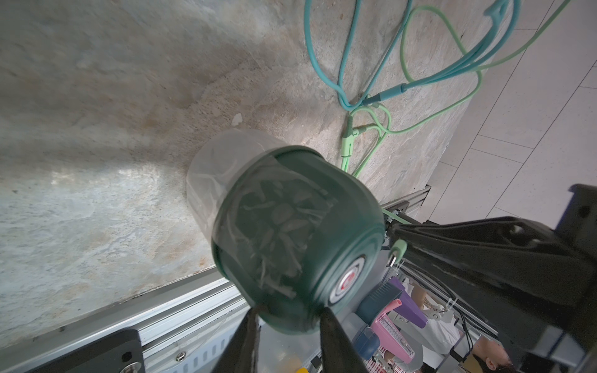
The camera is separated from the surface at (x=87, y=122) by 0.10 m.
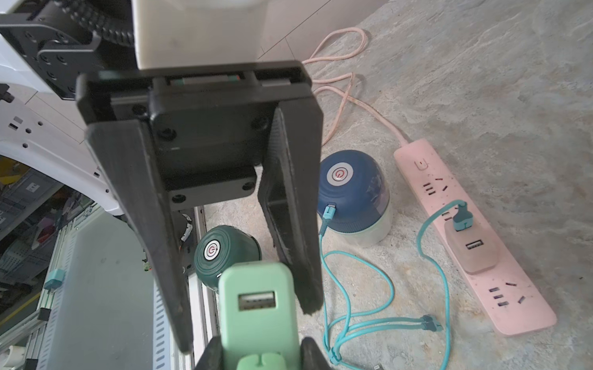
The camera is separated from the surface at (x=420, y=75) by 0.50 m.
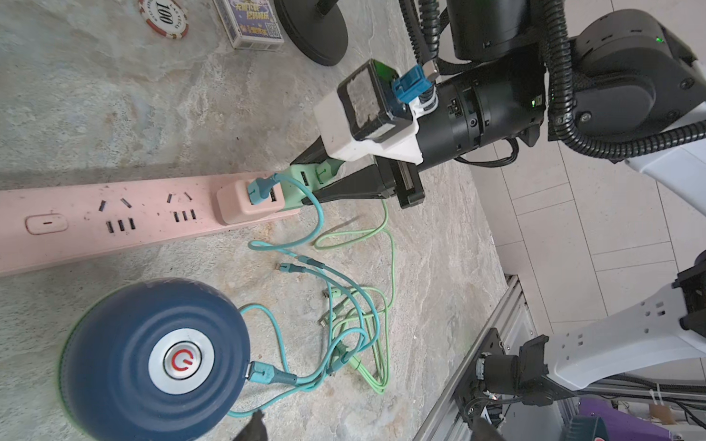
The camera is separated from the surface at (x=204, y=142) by 0.31 m.
